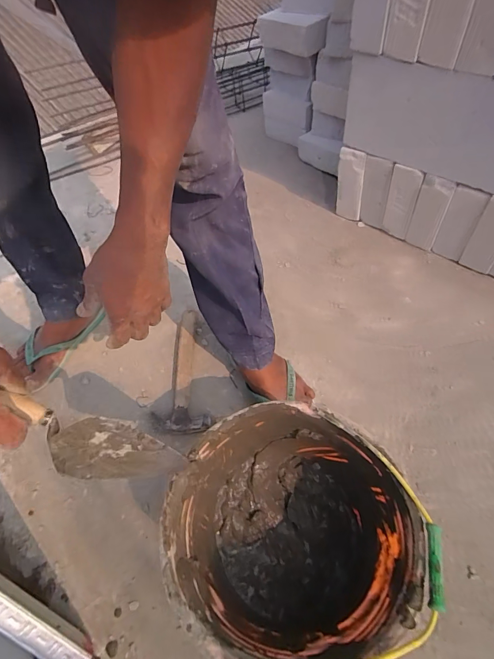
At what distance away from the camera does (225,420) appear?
0.49 meters

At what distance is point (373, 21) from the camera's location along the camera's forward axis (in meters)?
0.65

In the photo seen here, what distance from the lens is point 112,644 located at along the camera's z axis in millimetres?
544

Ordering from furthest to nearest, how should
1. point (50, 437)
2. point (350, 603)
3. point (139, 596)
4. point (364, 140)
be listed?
point (364, 140) > point (139, 596) > point (350, 603) > point (50, 437)

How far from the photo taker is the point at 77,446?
1.299 ft

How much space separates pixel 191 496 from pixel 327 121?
112.3 cm

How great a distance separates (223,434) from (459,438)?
0.45 metres

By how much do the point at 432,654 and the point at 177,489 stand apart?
0.43 metres

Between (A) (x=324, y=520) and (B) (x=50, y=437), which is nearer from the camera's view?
(B) (x=50, y=437)

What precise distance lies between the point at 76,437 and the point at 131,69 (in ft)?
1.20

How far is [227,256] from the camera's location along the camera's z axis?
0.52m

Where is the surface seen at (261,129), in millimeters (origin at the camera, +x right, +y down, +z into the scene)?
(57, -720, 1236)

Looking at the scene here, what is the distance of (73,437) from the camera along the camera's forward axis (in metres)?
0.39

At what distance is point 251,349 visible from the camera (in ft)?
2.12

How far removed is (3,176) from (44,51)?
33.53 inches

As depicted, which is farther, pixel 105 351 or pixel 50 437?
pixel 105 351

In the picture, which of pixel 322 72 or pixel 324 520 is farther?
pixel 322 72

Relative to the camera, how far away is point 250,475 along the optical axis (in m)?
0.56

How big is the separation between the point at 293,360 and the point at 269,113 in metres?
0.95

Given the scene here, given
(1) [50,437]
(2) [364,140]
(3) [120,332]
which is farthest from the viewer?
(2) [364,140]

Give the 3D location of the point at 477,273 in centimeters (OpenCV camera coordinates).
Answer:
(58.5, -14.3, 83.7)

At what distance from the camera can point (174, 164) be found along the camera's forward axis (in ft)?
1.21

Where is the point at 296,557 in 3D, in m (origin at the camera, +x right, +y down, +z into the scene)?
(0.076, 0.344, 0.529)
